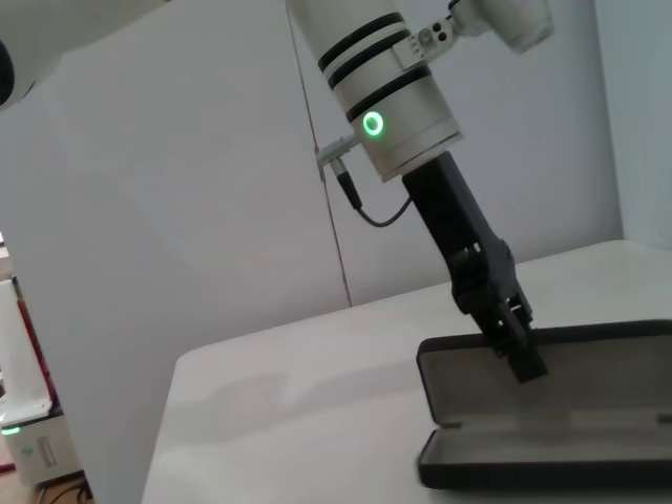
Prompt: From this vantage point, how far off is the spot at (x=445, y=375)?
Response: 0.440 metres

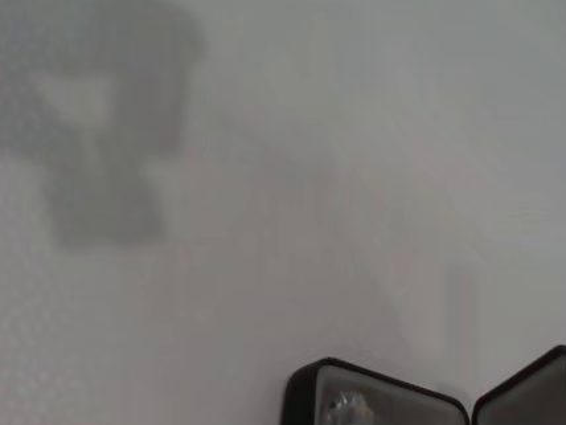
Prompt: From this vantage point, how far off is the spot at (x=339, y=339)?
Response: 0.257 metres

